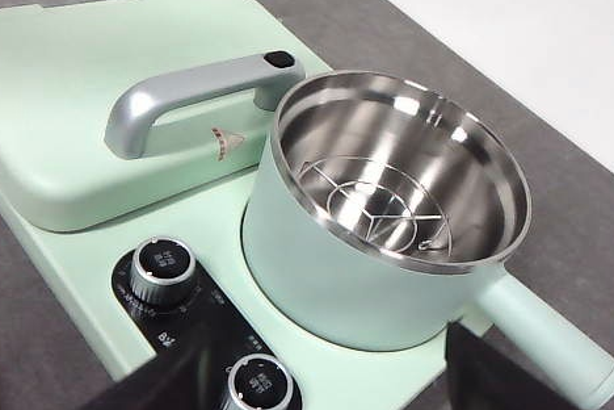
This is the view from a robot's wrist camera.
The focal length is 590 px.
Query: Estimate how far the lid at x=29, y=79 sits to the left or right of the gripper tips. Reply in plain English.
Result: The side-to-side move that centers the gripper on the lid at x=29, y=79 is 0.179 metres left.
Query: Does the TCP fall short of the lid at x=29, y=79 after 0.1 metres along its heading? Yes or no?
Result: yes
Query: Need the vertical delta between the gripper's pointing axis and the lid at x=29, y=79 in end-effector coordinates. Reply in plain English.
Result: In end-effector coordinates, the vertical delta from the gripper's pointing axis to the lid at x=29, y=79 is 0.011 metres up.
